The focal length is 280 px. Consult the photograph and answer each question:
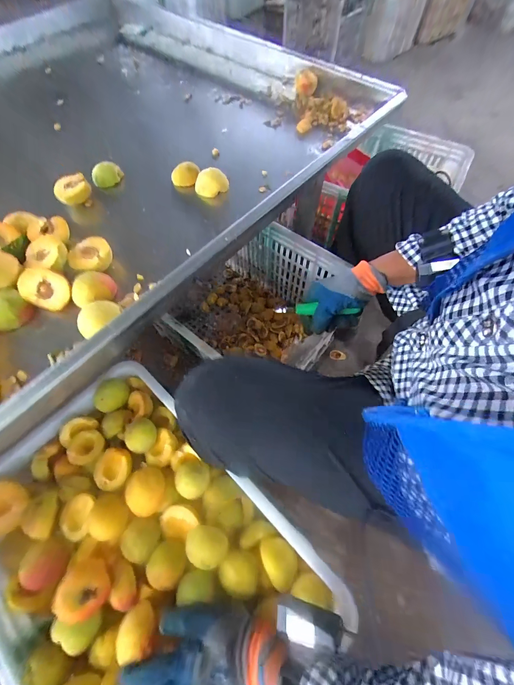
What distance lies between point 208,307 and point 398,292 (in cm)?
58.3

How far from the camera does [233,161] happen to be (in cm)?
78.1

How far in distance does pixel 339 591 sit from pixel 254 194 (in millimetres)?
967

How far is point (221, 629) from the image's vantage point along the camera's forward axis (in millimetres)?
333

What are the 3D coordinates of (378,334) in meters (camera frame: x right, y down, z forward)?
(0.345, -0.023, 0.790)

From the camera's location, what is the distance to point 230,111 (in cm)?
66.0

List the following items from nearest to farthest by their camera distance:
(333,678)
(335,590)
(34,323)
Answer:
(333,678)
(335,590)
(34,323)

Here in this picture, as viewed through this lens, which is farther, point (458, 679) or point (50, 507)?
point (50, 507)

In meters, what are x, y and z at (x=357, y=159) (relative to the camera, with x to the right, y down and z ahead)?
(0.334, -0.611, 0.927)

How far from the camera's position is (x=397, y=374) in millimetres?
358

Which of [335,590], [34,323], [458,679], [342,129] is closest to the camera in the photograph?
[458,679]

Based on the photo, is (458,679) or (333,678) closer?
(458,679)

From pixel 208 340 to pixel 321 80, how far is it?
669mm

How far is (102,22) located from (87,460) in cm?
117.4

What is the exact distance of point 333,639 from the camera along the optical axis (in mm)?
281

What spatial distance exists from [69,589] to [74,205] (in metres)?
0.58

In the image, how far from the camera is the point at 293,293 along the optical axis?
801 millimetres

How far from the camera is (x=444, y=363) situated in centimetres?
22.6

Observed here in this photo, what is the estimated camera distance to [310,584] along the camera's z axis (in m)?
0.38

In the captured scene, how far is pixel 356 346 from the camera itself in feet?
2.64

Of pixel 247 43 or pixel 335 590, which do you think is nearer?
pixel 335 590

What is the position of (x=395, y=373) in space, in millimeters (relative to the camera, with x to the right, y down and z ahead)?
(180, 40, 362)

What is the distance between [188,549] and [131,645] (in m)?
0.11
